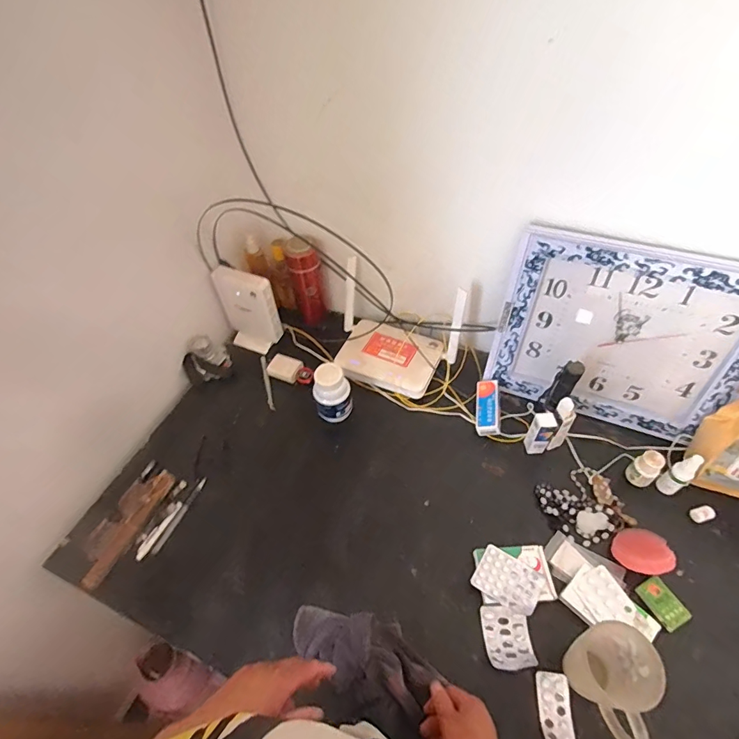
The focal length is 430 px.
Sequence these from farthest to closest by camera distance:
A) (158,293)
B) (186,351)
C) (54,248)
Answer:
(186,351)
(158,293)
(54,248)

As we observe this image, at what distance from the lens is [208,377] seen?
89.2 cm

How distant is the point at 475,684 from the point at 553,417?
39.3cm

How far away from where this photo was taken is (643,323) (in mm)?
674

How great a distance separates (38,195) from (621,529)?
2.910 ft

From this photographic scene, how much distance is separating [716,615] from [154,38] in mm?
1053

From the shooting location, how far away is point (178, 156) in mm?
678

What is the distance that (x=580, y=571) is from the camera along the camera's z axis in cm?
61.6

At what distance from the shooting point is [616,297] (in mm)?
667

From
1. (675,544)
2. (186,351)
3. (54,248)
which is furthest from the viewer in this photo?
(186,351)

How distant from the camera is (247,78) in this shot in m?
0.68

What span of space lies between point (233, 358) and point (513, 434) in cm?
58.5

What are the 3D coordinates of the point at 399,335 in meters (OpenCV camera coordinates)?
(0.061, -0.069, 0.885)

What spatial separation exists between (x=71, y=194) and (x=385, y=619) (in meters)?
0.70

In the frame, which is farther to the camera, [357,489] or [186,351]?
[186,351]

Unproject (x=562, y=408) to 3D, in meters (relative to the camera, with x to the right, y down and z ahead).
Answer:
(0.309, 0.063, 0.690)

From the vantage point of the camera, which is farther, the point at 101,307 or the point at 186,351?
the point at 186,351

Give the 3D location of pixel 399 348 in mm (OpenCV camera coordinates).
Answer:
(61, -42, 860)

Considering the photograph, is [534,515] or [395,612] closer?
[395,612]

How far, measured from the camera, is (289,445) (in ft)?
2.57

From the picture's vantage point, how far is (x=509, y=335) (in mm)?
761

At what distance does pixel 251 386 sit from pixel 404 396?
311mm

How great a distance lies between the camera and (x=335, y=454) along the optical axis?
76.6cm
